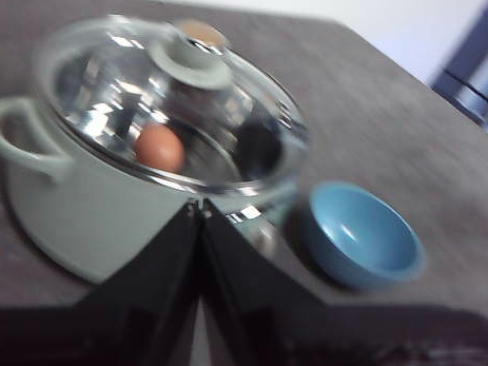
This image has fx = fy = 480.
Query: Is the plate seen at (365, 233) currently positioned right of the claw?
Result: Yes.
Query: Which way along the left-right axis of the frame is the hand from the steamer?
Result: right
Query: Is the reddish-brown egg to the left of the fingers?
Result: Yes.
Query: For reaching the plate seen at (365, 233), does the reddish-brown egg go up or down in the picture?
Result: down
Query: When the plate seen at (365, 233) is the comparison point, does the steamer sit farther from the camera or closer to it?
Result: closer
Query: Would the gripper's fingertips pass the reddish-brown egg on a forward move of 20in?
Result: Yes.
